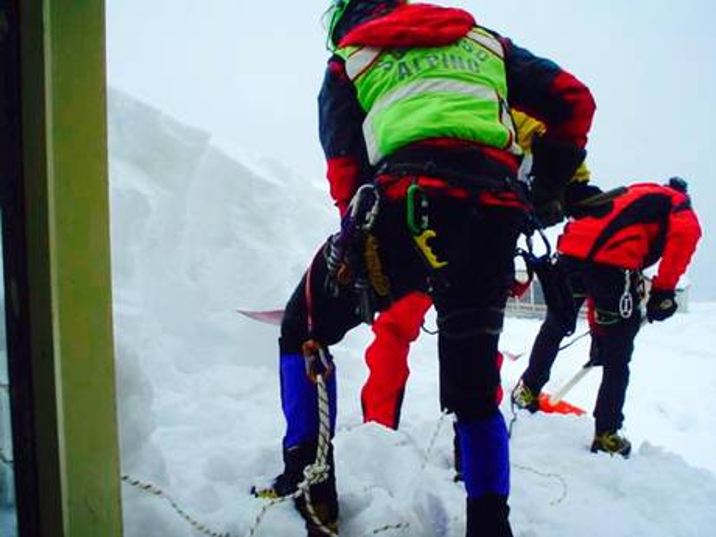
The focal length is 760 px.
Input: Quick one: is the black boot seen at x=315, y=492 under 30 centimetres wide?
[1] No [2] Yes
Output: 2
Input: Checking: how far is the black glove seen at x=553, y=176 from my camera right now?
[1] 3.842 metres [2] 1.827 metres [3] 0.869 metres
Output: 2
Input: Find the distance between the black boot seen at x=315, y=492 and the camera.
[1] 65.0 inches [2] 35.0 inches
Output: 1
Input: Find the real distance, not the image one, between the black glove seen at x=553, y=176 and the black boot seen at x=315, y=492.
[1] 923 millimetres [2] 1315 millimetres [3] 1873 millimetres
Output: 1
